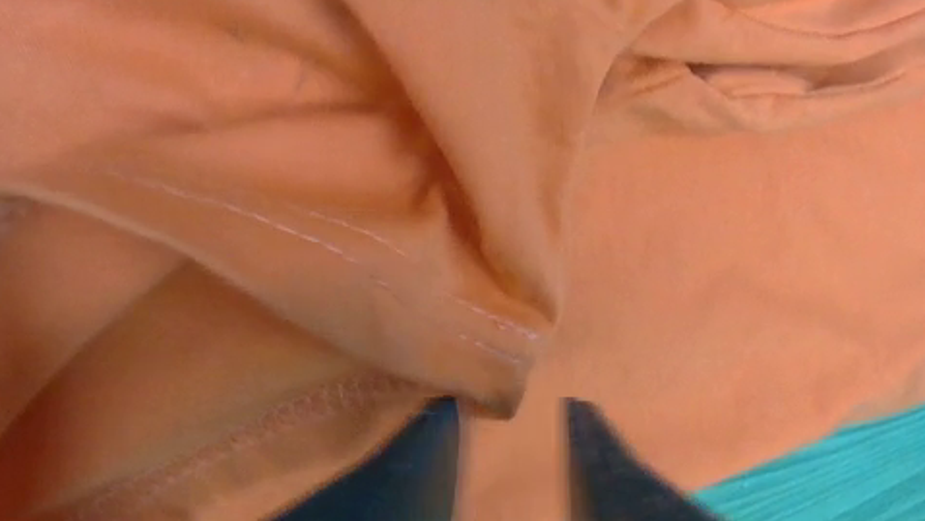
**How far are the gripper fingertips from the cloth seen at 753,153?
Options: 92mm | 42mm | 9mm | 19mm**
92mm

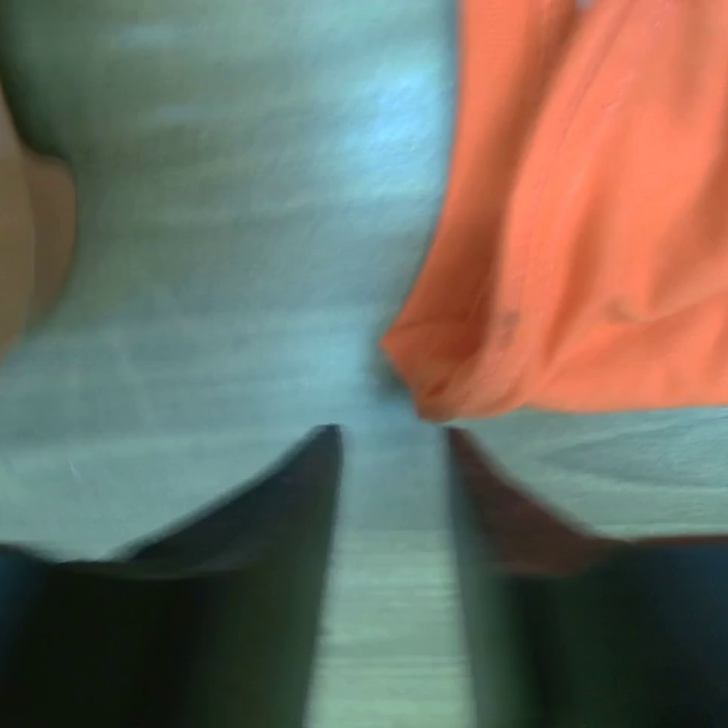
**How far are the gripper fingertips from the cloth seen at 665,234?
Options: 20mm | 82mm | 40mm | 10mm**
82mm

